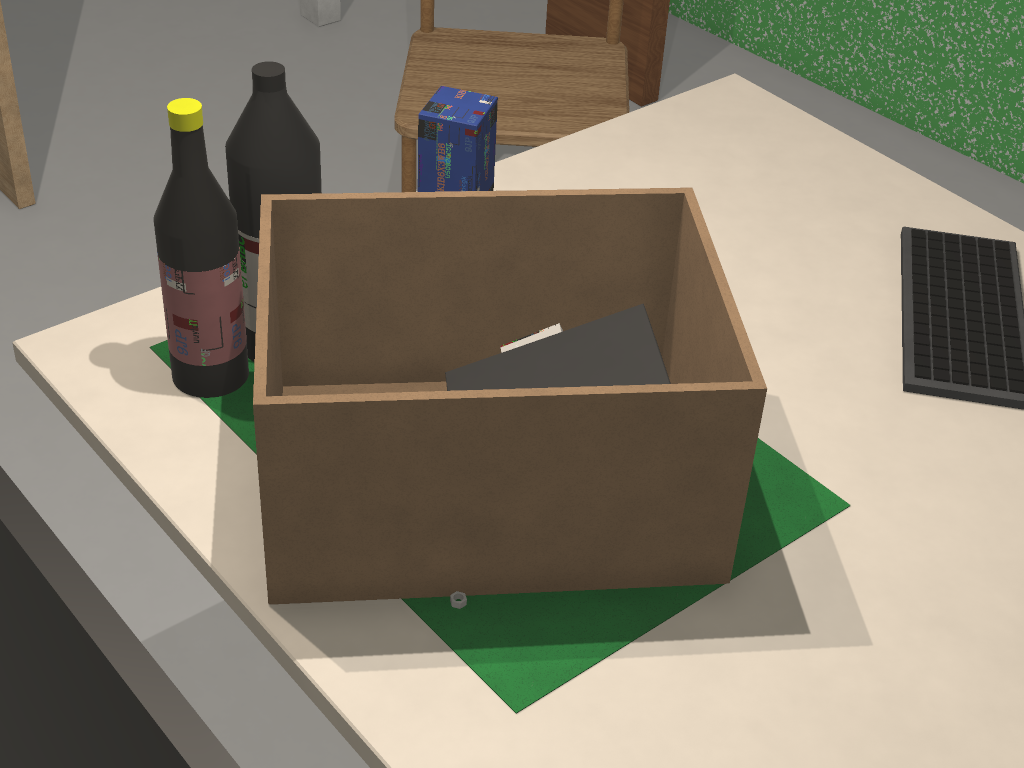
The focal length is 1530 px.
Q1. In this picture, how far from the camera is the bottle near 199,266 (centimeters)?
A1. 141cm

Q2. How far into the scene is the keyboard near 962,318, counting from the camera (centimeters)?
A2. 165cm

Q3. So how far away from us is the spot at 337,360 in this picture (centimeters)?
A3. 151cm

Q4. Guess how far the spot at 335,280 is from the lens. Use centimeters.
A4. 145cm

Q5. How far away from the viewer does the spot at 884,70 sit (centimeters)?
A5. 384cm

